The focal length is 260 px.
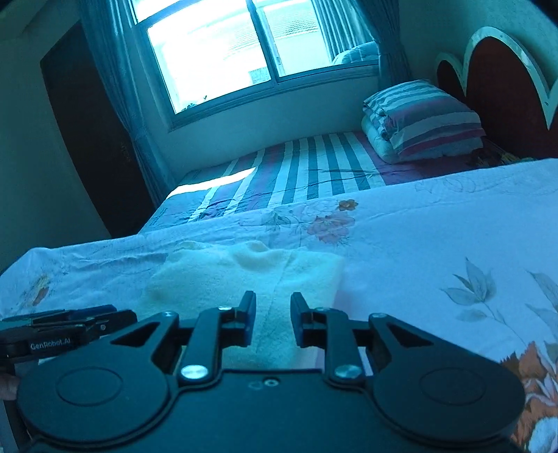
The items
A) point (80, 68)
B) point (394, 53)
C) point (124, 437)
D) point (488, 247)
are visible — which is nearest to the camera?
point (124, 437)

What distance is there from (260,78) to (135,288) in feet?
5.943

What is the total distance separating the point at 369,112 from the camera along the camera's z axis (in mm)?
1303

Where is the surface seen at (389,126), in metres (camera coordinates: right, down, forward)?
(0.528, -0.512, 1.035)

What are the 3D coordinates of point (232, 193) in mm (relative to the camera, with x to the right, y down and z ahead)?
(-206, -223, 1285)

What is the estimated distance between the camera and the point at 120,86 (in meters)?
1.446

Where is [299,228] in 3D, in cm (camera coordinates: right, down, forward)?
(3.3, -1.3, 34.2)

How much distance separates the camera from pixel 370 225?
0.302 meters

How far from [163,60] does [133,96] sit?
0.379m

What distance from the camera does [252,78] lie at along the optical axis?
165.7 centimetres

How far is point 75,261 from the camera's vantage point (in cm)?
49.1

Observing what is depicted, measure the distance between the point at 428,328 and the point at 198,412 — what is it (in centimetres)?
19.3

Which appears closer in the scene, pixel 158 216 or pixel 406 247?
pixel 406 247

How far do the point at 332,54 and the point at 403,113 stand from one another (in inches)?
84.53

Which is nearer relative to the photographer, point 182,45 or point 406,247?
point 406,247

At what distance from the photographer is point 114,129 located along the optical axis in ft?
5.822

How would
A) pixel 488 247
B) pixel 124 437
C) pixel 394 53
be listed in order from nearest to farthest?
pixel 124 437 < pixel 488 247 < pixel 394 53

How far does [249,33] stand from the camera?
56.33 inches

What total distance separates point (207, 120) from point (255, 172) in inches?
27.06

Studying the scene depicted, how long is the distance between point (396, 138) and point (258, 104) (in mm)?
1050

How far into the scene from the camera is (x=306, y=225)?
0.343 metres

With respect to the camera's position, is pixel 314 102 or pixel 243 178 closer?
pixel 243 178

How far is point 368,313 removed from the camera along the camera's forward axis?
20.8 centimetres
